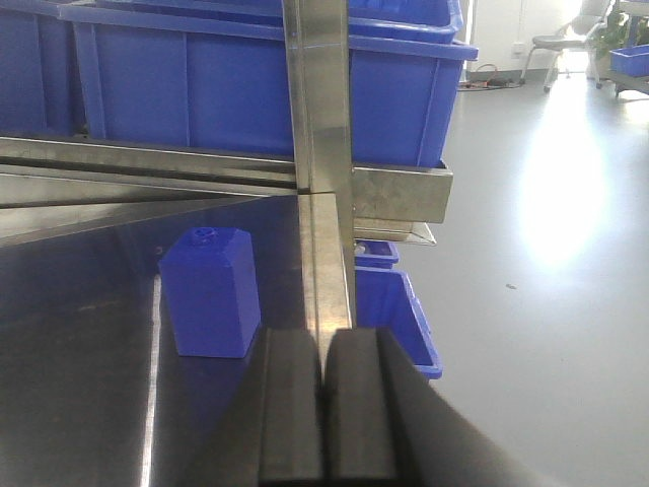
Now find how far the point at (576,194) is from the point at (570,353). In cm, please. 131.5
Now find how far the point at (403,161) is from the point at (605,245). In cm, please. 175.9
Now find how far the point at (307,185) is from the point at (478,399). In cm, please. 99.2
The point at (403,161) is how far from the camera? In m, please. 0.644
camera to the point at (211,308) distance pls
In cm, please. 30.6
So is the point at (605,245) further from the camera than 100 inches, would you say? nope
